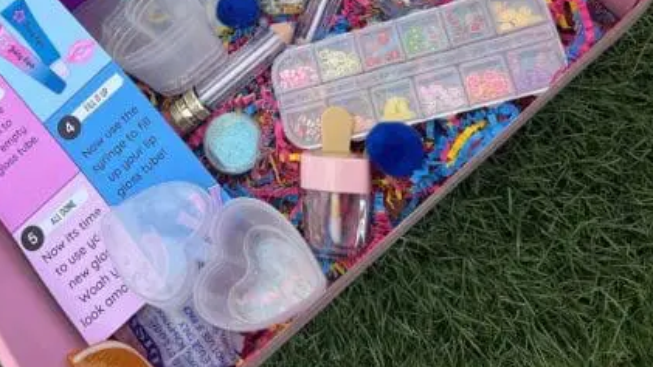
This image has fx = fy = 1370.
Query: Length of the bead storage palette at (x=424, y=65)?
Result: around 13.0 cm
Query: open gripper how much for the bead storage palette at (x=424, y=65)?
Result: Around 4.7 cm, I'd say.
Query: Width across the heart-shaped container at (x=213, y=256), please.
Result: Looks like 5.1 cm.
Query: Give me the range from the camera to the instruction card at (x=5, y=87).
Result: About 62.8 cm.
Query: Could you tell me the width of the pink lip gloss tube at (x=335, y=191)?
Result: Approximately 3.1 cm.
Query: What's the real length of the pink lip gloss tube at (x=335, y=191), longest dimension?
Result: Somewhere around 6.8 cm.
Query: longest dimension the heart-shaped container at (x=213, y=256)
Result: It's about 10.3 cm long.
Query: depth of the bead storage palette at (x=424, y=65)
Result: The camera is 62.0 cm from the bead storage palette at (x=424, y=65).
